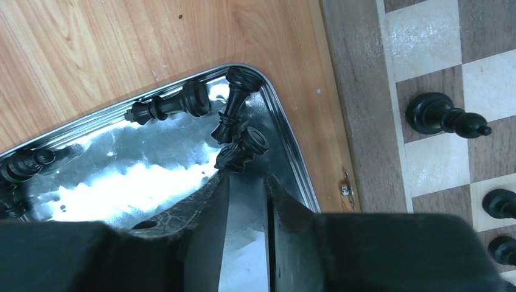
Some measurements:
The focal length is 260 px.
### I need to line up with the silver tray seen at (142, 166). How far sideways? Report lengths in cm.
6.2 cm to the left

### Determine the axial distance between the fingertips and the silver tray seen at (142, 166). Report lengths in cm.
0.9 cm

